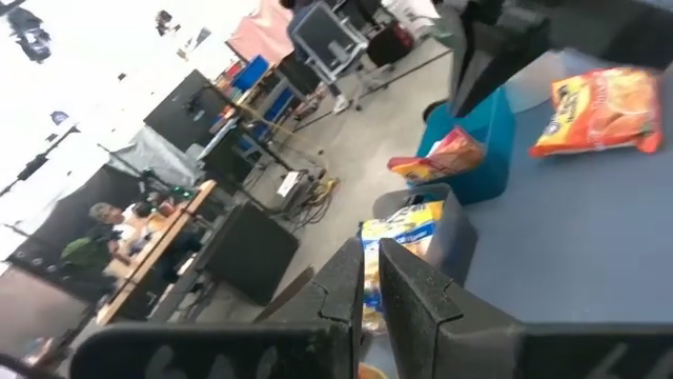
Query: What's the z-distance of the spot at pixel [207, 145] from the camera? Tell me briefly.
Result: Looks like 10.9 ft.
Query: What's the depth of the spot at pixel [287, 93] in this frame? Tell me briefly.
Result: About 16.6 ft.
Query: Give the depth of the spot at pixel [21, 340] relative to the camera. Tell me briefly.
Result: Estimated at 12.9 ft.
Query: State how much farther from the camera the spot at pixel [33, 134] is than the spot at pixel [194, 282]. Tell me briefly.
Result: My estimate is 2.4 ft.
Query: How far are the spot at pixel [287, 93] and the spot at pixel [514, 330] from each other? Tell me briefly.
Result: Looks like 17.4 ft.
Query: Report the point-to-point distance between the spot at pixel [194, 282] and the spot at pixel [207, 145]. Tell me briefly.
Result: Best guess: 4.4 ft.
Query: Distance of the spot at pixel [76, 231] from the lens? Tell me briefly.
Result: It's roughly 10.4 ft from the lens.
